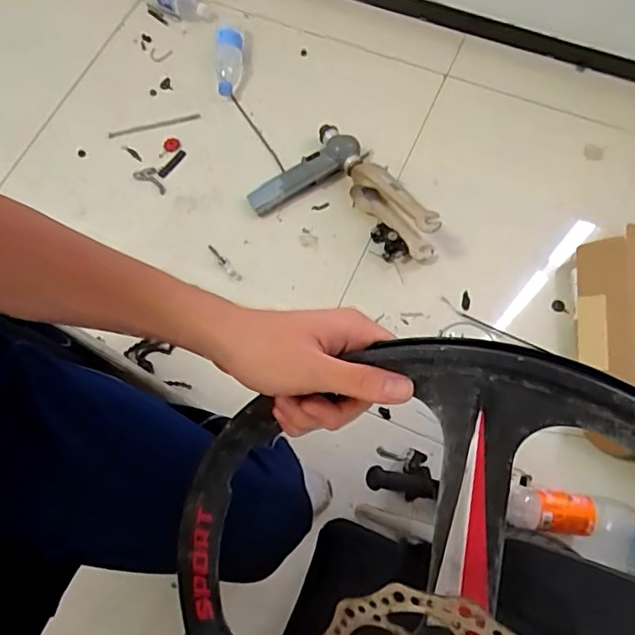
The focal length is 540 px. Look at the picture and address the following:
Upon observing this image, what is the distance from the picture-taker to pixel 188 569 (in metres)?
0.415

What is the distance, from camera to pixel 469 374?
0.300 metres

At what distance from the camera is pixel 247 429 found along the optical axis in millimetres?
374

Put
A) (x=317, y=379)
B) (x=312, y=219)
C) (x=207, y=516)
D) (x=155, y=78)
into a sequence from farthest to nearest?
(x=155, y=78) → (x=312, y=219) → (x=207, y=516) → (x=317, y=379)

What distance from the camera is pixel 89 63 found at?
4.052 ft

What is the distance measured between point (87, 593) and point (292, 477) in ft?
1.965

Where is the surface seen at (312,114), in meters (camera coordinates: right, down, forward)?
(-0.010, -0.451, 1.201)

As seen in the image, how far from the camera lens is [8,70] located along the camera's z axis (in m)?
1.163

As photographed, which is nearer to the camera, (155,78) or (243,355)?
(243,355)

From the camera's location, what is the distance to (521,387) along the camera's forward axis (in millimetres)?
292

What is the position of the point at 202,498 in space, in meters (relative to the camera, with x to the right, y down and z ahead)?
(-0.086, 0.135, 0.404)

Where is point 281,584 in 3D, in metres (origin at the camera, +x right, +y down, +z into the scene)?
(-0.062, 0.464, 0.941)

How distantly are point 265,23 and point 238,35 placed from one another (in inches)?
5.13

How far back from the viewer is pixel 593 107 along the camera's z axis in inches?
47.17

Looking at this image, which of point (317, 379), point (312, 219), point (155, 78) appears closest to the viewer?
point (317, 379)

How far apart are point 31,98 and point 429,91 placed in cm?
88.6

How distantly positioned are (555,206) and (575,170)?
0.301 ft

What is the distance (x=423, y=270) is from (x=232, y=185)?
448mm

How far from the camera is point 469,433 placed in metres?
0.307

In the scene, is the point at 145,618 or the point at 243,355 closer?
the point at 243,355

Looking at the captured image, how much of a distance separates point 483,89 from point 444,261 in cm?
44.1

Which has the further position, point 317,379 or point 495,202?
point 495,202

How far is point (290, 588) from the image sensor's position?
0.933 metres
